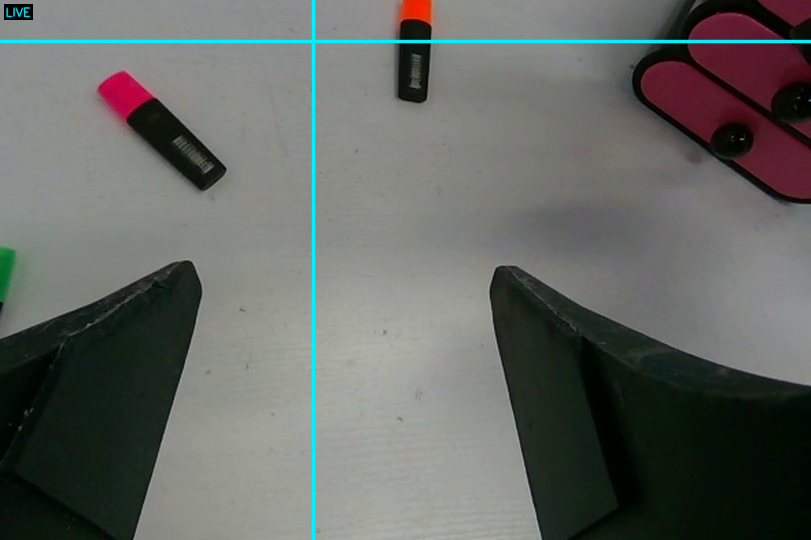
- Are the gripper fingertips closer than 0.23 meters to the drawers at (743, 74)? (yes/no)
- no
